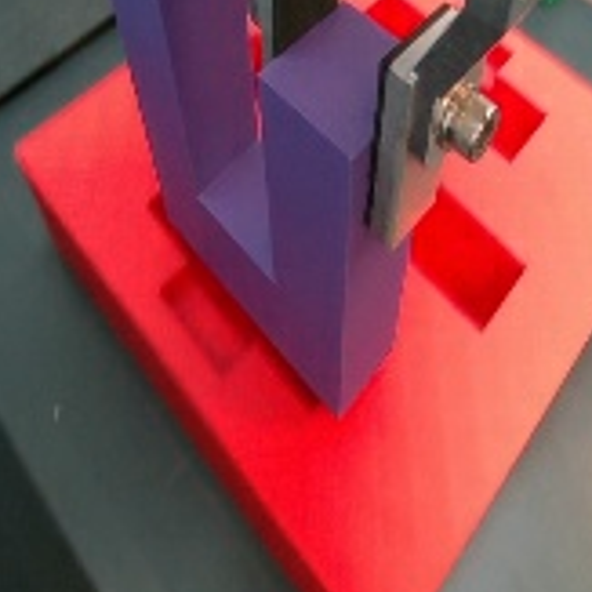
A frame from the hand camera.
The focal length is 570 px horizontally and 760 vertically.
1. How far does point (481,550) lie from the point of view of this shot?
24.4cm from the camera.
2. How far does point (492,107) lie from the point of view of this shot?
11.4cm from the camera.
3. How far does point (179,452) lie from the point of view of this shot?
26.1cm from the camera.
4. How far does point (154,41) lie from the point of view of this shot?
17.7cm from the camera.
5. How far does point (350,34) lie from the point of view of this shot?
14.4cm from the camera.
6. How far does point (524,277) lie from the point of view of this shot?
23.8cm from the camera.
